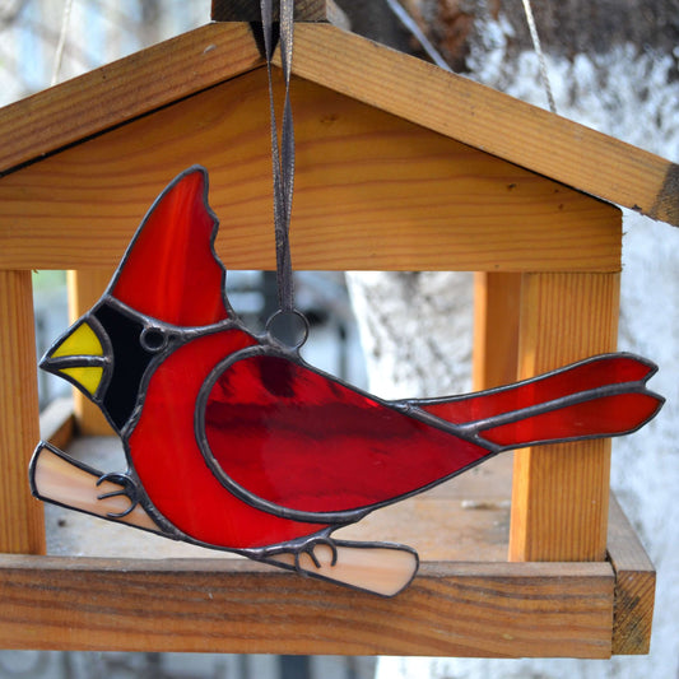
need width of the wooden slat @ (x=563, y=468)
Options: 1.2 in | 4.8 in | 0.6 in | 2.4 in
1.2 in
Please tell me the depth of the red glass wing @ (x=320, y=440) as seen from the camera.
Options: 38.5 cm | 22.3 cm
38.5 cm
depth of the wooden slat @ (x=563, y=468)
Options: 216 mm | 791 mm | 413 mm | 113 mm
413 mm
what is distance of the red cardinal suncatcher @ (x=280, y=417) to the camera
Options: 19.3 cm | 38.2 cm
38.2 cm
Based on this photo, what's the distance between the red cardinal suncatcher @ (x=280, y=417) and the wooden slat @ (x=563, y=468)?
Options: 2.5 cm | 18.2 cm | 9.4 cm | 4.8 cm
9.4 cm
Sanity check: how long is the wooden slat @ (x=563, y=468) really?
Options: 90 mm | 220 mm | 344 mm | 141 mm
90 mm
